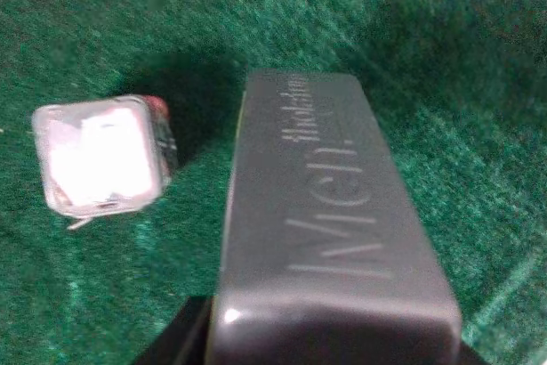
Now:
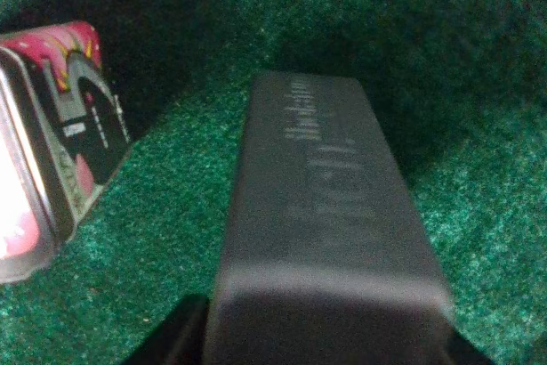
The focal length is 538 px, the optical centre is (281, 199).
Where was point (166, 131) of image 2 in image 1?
[197, 164]
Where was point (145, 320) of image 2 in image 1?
[170, 295]
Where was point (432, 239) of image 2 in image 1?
hidden
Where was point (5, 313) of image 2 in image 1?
[75, 287]
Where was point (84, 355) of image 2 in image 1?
[124, 320]
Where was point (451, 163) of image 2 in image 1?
hidden
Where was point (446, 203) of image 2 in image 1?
hidden
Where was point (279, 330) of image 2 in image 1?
moved
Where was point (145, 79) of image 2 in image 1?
[187, 131]
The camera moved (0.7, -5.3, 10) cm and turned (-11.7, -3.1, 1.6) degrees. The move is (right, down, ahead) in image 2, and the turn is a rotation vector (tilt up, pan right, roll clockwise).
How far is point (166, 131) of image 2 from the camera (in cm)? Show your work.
Same point in image 1: (197, 164)
Lens distortion: small
Corrected for the turn = (197, 164) rotated by (11.7, 3.1, -1.6) degrees = (222, 53)
Shift in y = 53 - 131 = -78 px
Pixels from centre = 53 - 199 = -146 px
Depth = (focal length * move down - pixels from centre * move ahead) / shift = (538 * (-5.3) - (-146) * 10) / (-78) = (-2851.4 - (-1460)) / (-78) = -1391.4 / (-78) = 17.8 cm
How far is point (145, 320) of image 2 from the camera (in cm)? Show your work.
Same point in image 1: (170, 295)
Lens distortion: small
Corrected for the turn = (170, 295) rotated by (11.7, 3.1, -1.6) degrees = (203, 186)
Shift in y = 186 - 320 = -134 px
Pixels from centre = 186 - 199 = -13 px
Depth = (focal length * move down - pixels from centre * move ahead) / shift = (538 * (-5.3) - (-13) * 10) / (-134) = (-2851.4 - (-130)) / (-134) = -2721.4 / (-134) = 20.3 cm
